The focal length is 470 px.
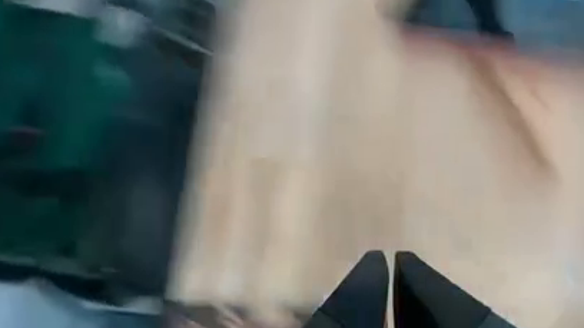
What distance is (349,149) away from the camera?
0.271m

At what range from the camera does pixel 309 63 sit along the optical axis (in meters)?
0.313

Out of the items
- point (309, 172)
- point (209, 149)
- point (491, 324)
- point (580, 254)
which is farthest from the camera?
point (209, 149)

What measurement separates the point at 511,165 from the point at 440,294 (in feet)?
0.497

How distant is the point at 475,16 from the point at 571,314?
0.154 metres

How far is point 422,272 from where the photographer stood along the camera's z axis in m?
0.089

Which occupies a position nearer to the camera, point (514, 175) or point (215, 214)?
point (514, 175)

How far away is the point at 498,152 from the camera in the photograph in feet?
0.698

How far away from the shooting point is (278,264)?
281mm

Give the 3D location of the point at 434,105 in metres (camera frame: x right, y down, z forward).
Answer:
(0.076, -0.031, 0.243)

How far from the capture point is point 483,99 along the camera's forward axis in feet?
0.741

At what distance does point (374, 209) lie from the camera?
249 millimetres

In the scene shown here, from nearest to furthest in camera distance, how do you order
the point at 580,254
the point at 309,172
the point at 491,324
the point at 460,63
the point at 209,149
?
the point at 491,324, the point at 580,254, the point at 460,63, the point at 309,172, the point at 209,149

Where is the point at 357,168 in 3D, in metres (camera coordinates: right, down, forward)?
(0.038, 0.003, 0.264)

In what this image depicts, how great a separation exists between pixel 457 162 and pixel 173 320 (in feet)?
0.721

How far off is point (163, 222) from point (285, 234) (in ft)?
0.387

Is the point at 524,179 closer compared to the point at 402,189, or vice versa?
the point at 524,179

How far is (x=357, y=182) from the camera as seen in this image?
261 millimetres

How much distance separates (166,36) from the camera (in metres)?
0.388

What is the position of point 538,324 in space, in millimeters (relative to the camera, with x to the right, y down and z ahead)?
(103, 67, 180)

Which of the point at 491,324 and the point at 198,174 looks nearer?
the point at 491,324

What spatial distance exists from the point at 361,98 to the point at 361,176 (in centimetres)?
4.9

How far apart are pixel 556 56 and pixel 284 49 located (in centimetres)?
18.1
